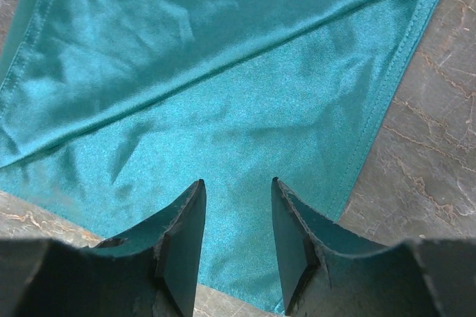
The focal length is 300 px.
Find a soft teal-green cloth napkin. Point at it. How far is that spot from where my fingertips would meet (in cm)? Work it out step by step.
Where the fingertips would meet: pixel (238, 186), depth ≈ 15.0 cm
Soft teal-green cloth napkin: pixel (167, 86), depth ≈ 19.3 cm
Forward = object depth - fingertip depth = 19.3 - 15.0 = 4.3 cm
Right of the fingertips ≈ -4.7 cm
Down from the fingertips ≈ -6.0 cm
Total distance = √(forward² + right² + down²) = √(4.3² + (-4.7)² + (-6.0)²) = 8.8 cm
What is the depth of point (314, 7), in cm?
18.0
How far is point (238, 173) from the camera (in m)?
0.195
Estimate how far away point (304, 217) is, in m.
0.096
